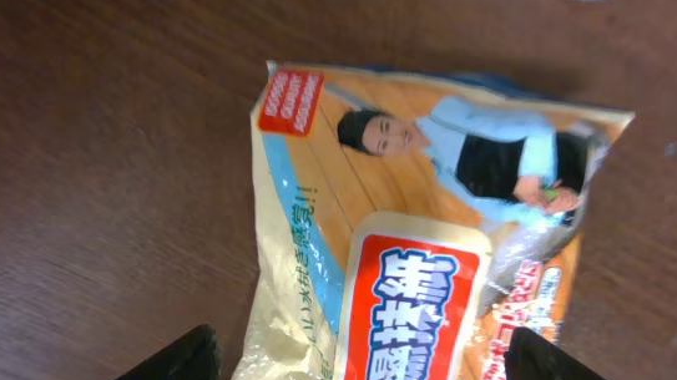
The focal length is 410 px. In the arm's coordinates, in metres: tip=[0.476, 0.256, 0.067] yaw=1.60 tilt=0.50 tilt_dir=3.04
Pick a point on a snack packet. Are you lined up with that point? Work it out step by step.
Snack packet: pixel (449, 150)
Spot straight below the gripper: (356, 325)
Gap right in the picture ≈ 0.028 m
Gap up in the picture ≈ 0.051 m
Picture right, in the arm's axes = (cos(yaw), sin(yaw)) = (cos(1.60), sin(1.60)) = (-0.029, 1.000)
Picture up, in the arm's axes = (-sin(yaw), cos(yaw)) = (-1.000, -0.029)
Move = gap right · picture right + gap up · picture up = 0.028 · (-0.029, 1.000) + 0.051 · (-1.000, -0.029) = (-0.052, 0.027) m
Goal = tip + move = (0.476, 0.256) + (-0.052, 0.027) = (0.424, 0.283) m
Distance to move = √((-0.052)² + 0.027²) = 0.059 m
Lined up (within 0.02 m)? 0.059 ≥ 0.02, so no
